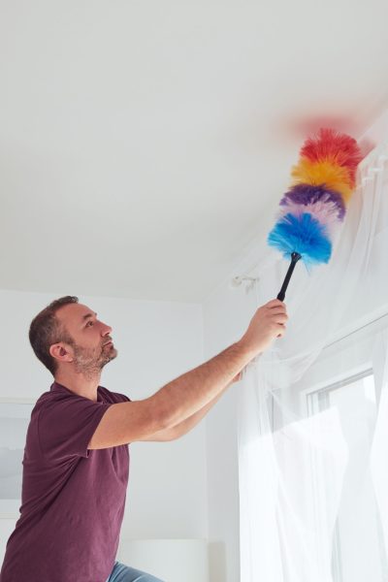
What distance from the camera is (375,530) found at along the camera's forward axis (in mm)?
1826

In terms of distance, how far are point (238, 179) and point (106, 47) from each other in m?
0.81

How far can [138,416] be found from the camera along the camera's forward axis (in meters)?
1.86

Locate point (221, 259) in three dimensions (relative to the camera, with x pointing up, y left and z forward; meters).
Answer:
(0.14, -0.12, 3.23)

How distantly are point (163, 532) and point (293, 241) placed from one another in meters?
1.87

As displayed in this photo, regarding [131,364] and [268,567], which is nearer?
[268,567]

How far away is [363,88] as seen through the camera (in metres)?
2.08

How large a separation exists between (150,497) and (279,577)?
1203mm

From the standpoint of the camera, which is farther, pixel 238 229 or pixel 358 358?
pixel 238 229

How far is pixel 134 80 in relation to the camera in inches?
80.4

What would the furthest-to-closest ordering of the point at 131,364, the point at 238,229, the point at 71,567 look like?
the point at 131,364, the point at 238,229, the point at 71,567

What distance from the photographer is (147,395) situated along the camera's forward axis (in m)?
3.56

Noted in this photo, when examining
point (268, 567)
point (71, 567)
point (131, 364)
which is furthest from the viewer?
point (131, 364)

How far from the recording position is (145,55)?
1.95 meters

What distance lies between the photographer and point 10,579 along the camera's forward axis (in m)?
1.96

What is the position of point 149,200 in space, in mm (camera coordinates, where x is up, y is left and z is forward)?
(341, 166, 2697)

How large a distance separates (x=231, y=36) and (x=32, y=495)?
4.59 ft

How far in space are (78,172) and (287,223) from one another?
85 cm

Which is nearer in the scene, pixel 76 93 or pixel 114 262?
pixel 76 93

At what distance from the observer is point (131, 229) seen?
292 centimetres

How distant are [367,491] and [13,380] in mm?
2019

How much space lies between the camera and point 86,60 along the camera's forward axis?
196 centimetres

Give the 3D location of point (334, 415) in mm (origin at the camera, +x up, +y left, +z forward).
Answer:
(-369, -414, 2121)
